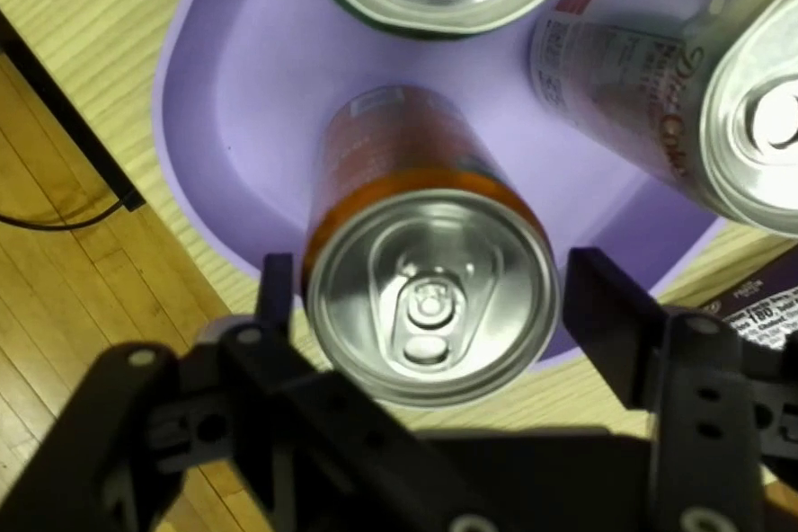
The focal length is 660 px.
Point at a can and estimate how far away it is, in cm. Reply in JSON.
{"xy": [430, 288], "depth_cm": 13.8}
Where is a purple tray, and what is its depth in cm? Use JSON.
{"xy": [270, 57], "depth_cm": 22.4}
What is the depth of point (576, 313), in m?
0.158
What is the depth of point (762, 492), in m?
0.074
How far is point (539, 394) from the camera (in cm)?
27.6
